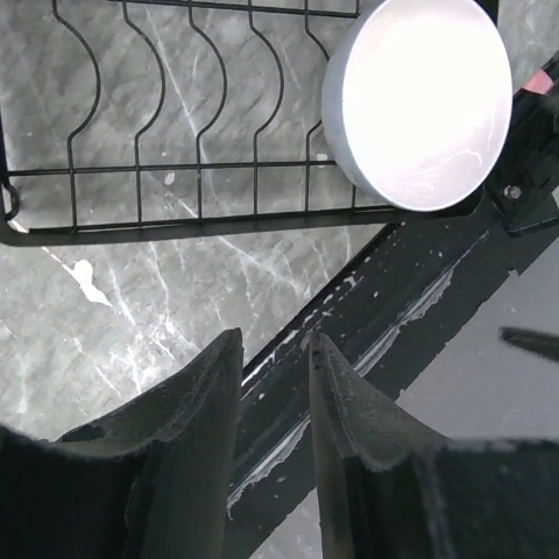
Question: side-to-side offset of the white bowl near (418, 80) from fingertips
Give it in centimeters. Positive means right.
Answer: 7

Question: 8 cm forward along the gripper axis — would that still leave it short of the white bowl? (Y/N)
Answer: Y

